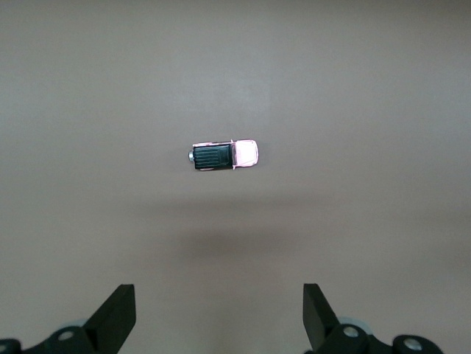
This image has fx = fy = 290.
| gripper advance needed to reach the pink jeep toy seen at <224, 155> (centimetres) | 37.9 |
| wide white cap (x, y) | no wide white cap visible |
